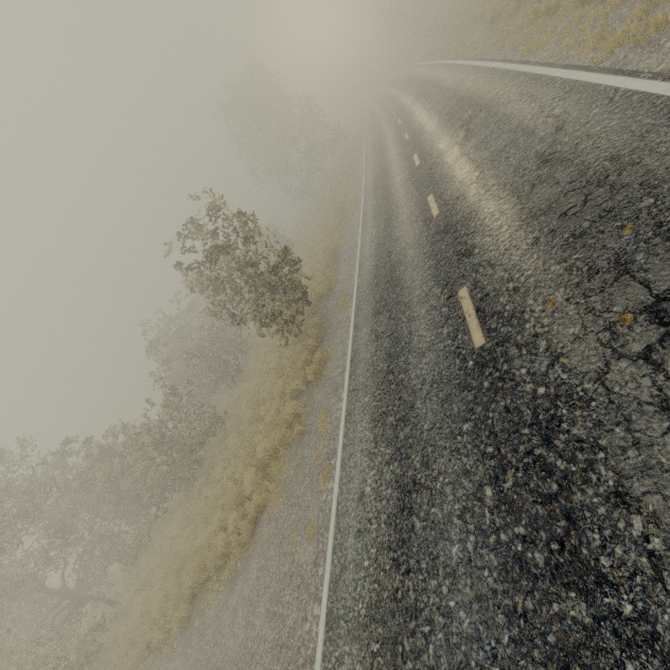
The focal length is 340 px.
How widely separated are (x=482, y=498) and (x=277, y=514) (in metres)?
5.96

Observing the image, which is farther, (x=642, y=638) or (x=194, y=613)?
(x=194, y=613)

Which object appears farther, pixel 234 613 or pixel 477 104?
pixel 477 104

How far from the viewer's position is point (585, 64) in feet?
22.8

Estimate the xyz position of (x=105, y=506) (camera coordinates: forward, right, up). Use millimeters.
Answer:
(17565, -11888, -8853)

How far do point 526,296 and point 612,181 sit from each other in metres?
1.86

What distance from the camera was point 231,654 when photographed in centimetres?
682

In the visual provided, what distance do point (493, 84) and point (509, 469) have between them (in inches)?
467

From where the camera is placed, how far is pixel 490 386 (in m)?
4.41

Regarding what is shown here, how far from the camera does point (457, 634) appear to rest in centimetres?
323

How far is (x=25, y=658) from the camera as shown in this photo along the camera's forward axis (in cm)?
1348

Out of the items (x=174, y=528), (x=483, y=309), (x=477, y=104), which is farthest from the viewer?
(x=174, y=528)

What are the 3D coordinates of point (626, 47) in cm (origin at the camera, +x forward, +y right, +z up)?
(617, 530, 525)

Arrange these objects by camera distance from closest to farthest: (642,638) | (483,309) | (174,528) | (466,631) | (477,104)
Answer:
(642,638), (466,631), (483,309), (477,104), (174,528)

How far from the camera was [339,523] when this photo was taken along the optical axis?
5733mm

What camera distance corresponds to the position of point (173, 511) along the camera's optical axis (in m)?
17.8

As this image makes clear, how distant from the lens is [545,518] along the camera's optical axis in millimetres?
3097

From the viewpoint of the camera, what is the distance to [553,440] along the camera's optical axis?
3.40 metres

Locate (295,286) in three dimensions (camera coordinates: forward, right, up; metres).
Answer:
(12.43, -1.47, 1.77)

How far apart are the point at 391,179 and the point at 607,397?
13738mm
